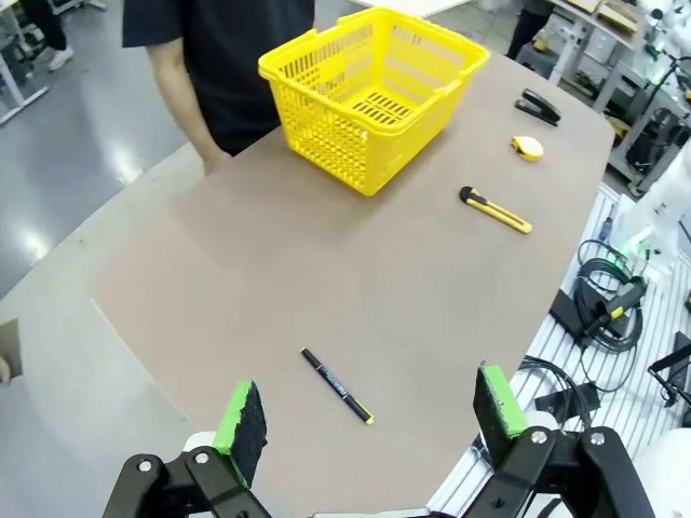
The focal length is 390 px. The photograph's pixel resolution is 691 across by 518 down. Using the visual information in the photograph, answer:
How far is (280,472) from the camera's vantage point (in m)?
0.435

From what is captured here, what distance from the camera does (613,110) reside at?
6.974ft

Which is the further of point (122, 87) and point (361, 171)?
point (122, 87)

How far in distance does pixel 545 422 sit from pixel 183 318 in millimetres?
519

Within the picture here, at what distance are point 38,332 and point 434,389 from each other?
1683 millimetres

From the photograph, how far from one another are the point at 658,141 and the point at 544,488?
294.7cm

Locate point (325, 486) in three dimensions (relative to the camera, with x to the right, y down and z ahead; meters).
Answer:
(-0.022, 0.280, 0.430)

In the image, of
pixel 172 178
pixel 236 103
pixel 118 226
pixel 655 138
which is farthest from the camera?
pixel 655 138

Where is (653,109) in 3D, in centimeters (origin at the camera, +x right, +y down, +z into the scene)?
(173.2, -84.6, 156.2)

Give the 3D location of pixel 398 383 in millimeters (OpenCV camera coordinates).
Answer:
(74, 165, 504)

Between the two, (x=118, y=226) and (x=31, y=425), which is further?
(x=118, y=226)

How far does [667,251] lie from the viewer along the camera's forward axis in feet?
2.513

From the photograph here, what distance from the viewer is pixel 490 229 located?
647mm

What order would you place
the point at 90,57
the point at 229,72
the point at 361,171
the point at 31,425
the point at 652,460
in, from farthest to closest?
the point at 90,57 > the point at 31,425 > the point at 229,72 > the point at 361,171 > the point at 652,460

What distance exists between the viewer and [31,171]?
180.8 cm

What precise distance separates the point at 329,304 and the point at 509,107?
675mm

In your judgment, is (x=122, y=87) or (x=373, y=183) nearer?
(x=373, y=183)

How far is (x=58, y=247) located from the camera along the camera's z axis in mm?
1544

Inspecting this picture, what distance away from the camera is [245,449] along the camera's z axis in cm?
10.9

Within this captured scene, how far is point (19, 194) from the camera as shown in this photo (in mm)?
1713

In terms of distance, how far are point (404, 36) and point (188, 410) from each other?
0.762 m

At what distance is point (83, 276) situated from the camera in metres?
1.482

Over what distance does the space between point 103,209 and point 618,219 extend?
210.3 centimetres
